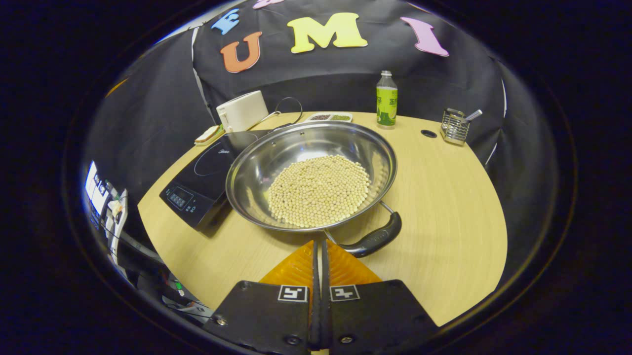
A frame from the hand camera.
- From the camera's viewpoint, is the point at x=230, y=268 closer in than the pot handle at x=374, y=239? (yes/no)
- no
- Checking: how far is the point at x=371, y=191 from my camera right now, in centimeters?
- The camera is 24 cm from the point at x=371, y=191.
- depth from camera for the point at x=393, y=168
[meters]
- Approximately 0.20 m.
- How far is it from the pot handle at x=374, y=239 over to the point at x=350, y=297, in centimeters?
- I'd say 9 cm.
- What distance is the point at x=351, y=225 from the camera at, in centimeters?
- 23 cm from the camera.
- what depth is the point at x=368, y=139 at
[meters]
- 0.27 m, roughly.
